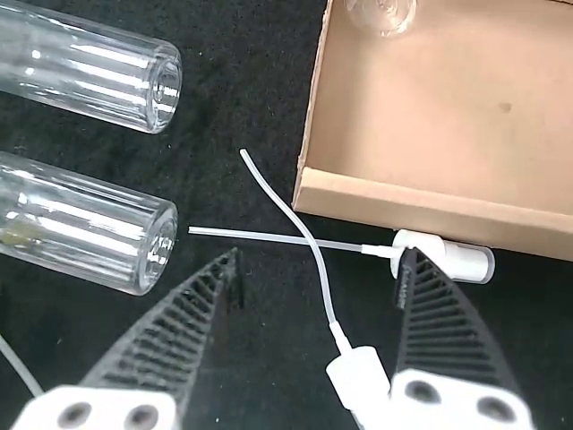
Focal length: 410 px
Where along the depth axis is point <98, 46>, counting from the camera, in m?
0.172 metres
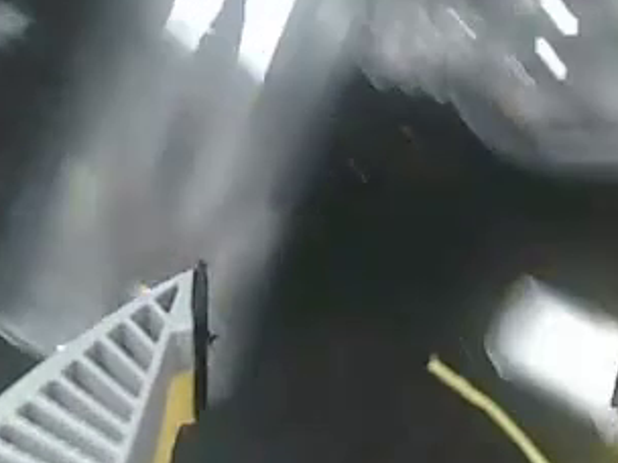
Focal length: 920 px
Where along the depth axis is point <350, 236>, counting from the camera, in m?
0.180 metres
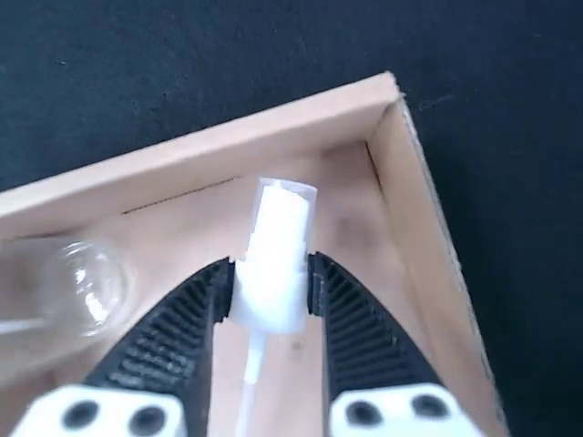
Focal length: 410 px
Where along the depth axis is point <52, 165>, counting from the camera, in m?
0.169 metres
